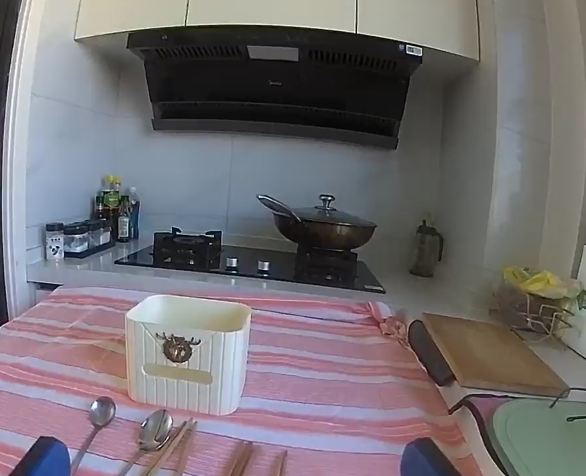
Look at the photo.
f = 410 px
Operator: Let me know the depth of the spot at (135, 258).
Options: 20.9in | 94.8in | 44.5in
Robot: 44.5in
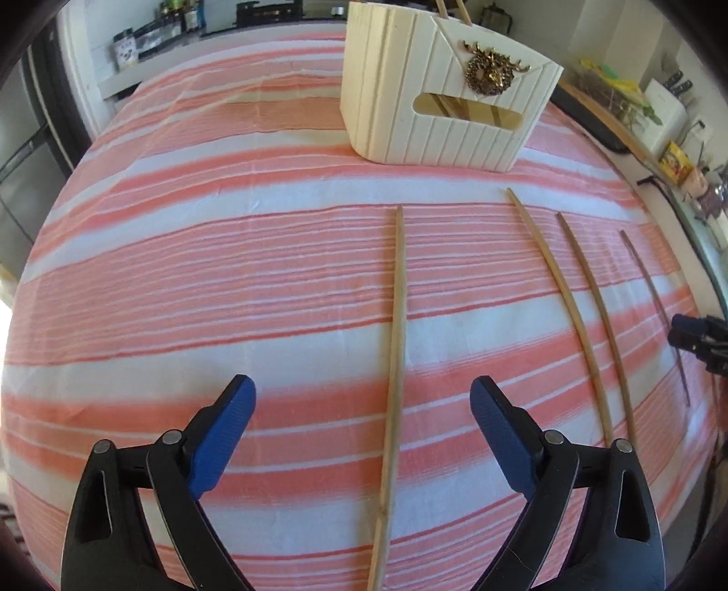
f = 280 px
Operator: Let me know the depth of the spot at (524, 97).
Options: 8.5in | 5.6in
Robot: 5.6in
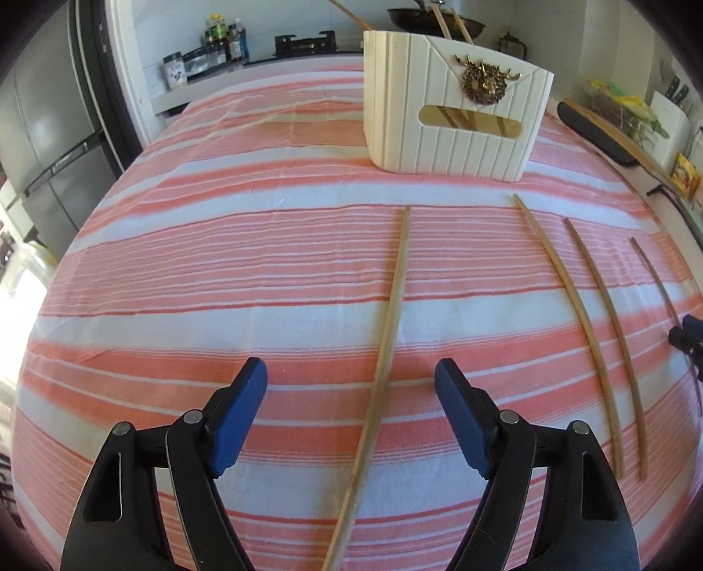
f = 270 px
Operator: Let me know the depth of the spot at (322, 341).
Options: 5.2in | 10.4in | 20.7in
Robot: 5.2in
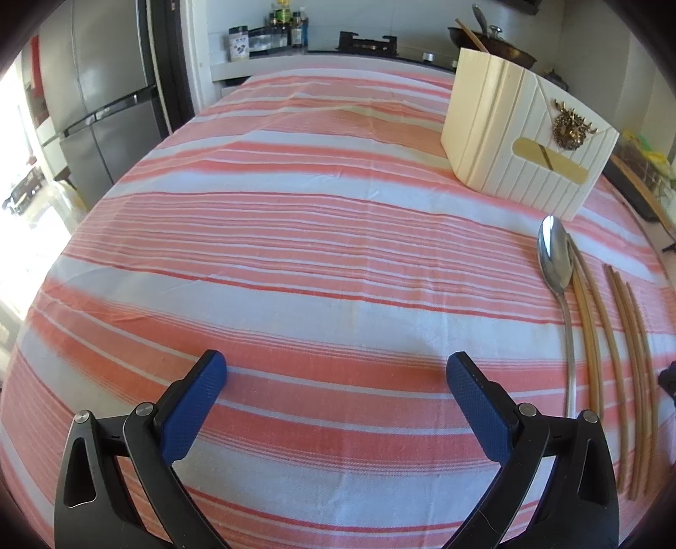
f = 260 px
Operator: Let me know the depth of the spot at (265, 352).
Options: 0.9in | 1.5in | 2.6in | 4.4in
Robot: 4.4in
